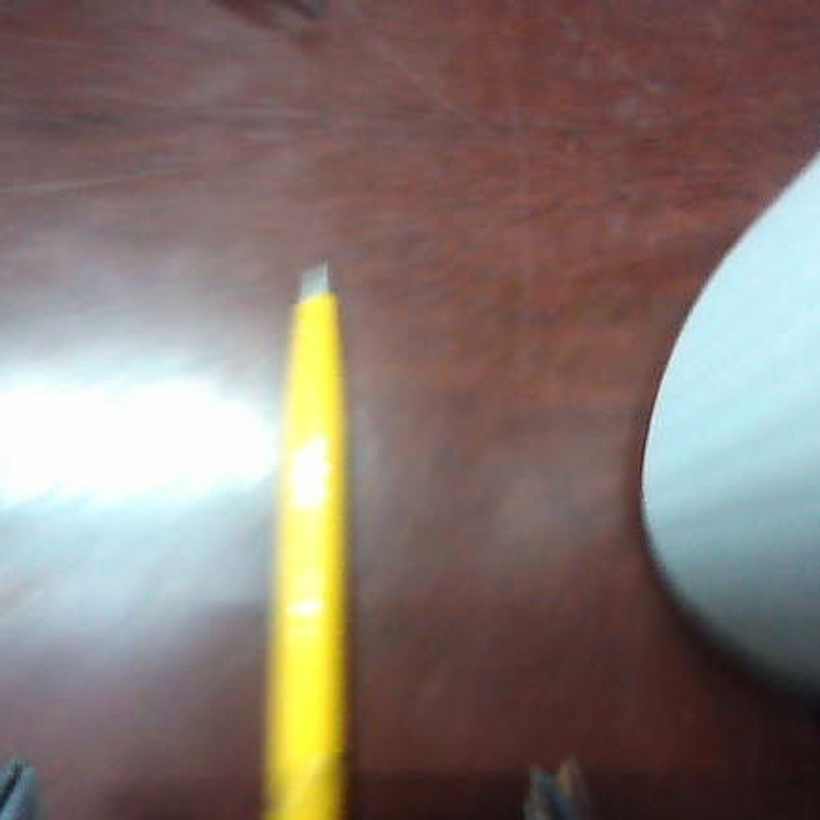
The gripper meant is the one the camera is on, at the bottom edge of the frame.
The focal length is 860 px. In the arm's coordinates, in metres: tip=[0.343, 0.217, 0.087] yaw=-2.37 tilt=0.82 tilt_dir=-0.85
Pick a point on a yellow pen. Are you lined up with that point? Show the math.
Yellow pen: at (306, 591)
Going straight down, the gripper lands at: (287, 766)
Offset right in the image ≈ 0.002 m
Offset up in the image ≈ 0.025 m
Image right, in the arm's axes = (cos(yaw), sin(yaw)) = (cos(-2.37), sin(-2.37)) = (-0.717, -0.697)
Image up, in the arm's axes = (-sin(yaw), cos(yaw)) = (0.697, -0.717)
Move = offset right × image right + offset up × image up = 0.002 × (-0.717, -0.697) + 0.025 × (0.697, -0.717) = (0.016, -0.019) m
Goal = tip + move = (0.343, 0.217) + (0.016, -0.019) = (0.359, 0.198) m
Distance to move = √(0.016² + (-0.019)²) = 0.025 m
Lined up (within 0.02 m)? 0.025 ≥ 0.02, so no
